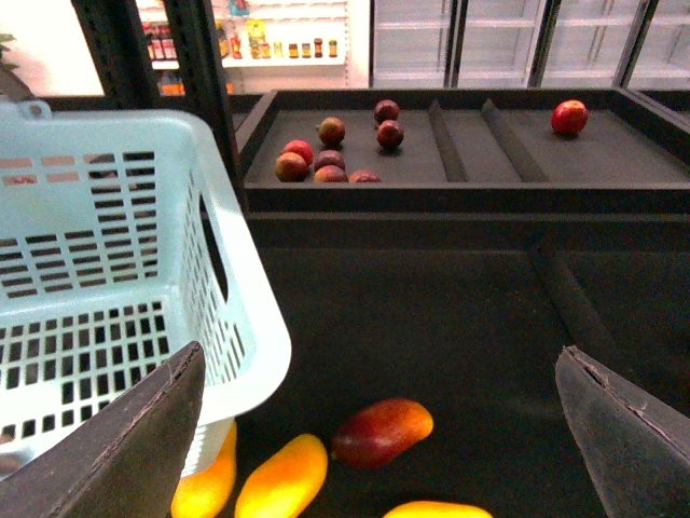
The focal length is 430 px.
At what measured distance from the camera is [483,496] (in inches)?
16.91

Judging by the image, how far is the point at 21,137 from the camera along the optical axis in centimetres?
32.6

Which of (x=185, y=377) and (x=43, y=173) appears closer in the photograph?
(x=185, y=377)

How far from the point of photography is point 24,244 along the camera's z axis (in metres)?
0.372

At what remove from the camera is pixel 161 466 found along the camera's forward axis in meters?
0.081

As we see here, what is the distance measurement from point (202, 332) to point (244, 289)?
0.132 m

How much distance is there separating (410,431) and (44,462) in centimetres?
42.2

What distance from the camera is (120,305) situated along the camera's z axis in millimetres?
428

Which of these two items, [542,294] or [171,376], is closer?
[171,376]

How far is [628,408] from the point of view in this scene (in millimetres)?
78

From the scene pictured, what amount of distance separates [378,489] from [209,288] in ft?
0.920

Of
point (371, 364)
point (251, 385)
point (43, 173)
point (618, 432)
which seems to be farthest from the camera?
point (371, 364)

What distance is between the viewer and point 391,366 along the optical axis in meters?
0.573

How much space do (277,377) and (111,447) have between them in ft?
0.436

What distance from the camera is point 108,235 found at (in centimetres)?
39.8

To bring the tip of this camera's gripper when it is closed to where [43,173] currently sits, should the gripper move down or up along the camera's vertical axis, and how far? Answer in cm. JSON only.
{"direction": "up", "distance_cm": 9.6}

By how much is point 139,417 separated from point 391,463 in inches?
17.30

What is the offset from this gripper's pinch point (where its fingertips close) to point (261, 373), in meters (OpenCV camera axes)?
(-0.047, 0.028, 0.098)

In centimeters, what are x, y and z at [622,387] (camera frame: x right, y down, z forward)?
(5.4, 2.4, 8.3)

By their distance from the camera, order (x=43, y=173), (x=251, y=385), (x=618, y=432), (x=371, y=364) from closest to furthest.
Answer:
(x=618, y=432), (x=251, y=385), (x=43, y=173), (x=371, y=364)

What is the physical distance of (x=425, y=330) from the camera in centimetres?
62.8

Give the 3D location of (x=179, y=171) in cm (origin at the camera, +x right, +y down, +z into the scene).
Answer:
(-14.5, -8.2, 37.4)

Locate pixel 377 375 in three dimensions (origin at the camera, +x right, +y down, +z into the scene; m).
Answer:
(0.042, 0.145, 0.562)

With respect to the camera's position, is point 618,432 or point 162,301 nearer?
point 618,432

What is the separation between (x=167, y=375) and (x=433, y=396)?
491mm

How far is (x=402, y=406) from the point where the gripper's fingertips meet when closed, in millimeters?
393

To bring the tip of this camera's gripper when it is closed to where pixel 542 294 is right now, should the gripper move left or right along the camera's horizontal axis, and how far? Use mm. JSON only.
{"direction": "right", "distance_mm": 316}
